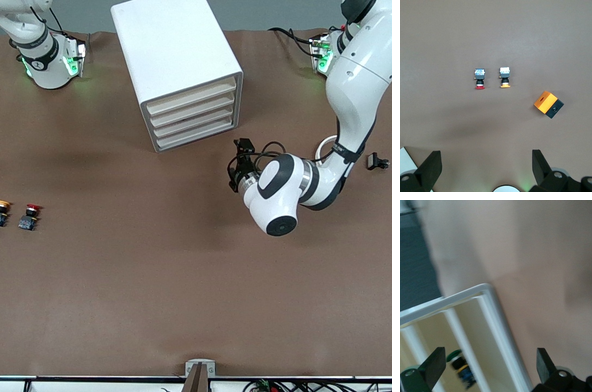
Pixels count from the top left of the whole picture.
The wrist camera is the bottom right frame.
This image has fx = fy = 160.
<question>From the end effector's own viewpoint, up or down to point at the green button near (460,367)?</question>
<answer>down</answer>
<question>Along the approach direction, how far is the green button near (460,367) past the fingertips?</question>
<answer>116 millimeters</answer>
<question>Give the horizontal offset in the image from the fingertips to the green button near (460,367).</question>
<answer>left 64 millimeters</answer>
